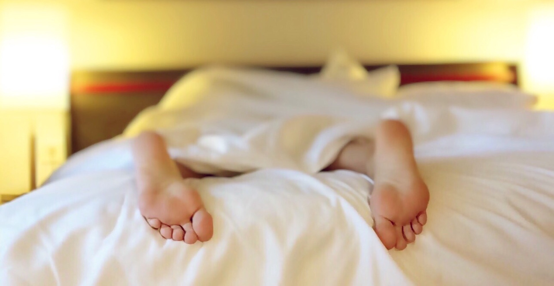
Operator: How much distance separates the camera from the white pillow at column 466, row 95? [meters]
Robot: 2.56m
Operator: As seen in the photo, which lies farther from the camera: the surface at column 440, row 220 or the dark wood bed frame?
Robot: The dark wood bed frame
Operator: Could you check which is nearer to the camera, the surface at column 40, row 34 or the surface at column 530, row 171?
Robot: The surface at column 530, row 171
Operator: Let me know the depth of the surface at column 383, row 195. [meters]
Robot: 1.54m
